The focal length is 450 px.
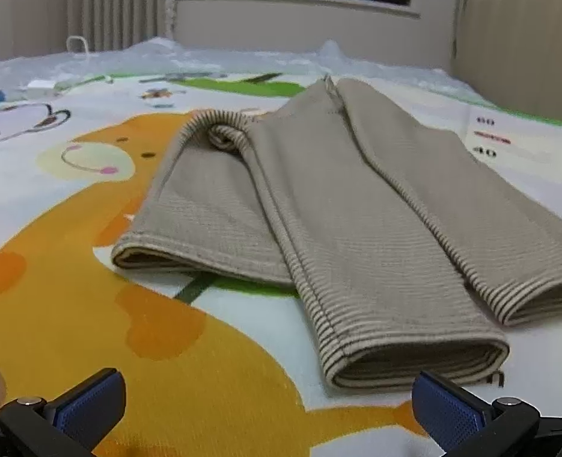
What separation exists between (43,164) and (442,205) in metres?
0.348

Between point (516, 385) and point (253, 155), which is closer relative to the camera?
point (516, 385)

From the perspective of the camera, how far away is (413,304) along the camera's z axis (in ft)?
0.649

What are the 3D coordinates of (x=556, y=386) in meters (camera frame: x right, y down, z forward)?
(0.134, 0.073, 0.176)

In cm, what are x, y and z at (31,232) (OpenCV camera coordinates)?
(-16.5, 0.0, 26.4)

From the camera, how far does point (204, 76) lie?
0.833 metres

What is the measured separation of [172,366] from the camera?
0.582 feet

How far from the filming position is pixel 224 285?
228 millimetres

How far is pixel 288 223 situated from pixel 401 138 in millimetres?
187

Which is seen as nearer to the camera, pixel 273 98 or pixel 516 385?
pixel 516 385

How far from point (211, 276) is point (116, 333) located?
6.2 cm

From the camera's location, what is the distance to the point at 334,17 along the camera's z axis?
211.3 centimetres

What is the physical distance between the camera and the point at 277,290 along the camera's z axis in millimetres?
227

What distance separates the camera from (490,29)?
108.1 centimetres

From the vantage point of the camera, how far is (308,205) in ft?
0.962

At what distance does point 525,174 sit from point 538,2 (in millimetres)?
640

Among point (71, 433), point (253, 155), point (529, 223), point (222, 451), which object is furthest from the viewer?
point (253, 155)

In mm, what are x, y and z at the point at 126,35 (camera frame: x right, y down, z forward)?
(-807, -1039, 2131)

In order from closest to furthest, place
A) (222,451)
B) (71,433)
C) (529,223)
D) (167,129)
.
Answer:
1. (71,433)
2. (222,451)
3. (529,223)
4. (167,129)

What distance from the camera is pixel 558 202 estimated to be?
0.392m

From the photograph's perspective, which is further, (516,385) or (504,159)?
(504,159)

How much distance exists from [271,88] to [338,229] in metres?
0.529

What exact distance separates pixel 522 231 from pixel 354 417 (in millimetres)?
191
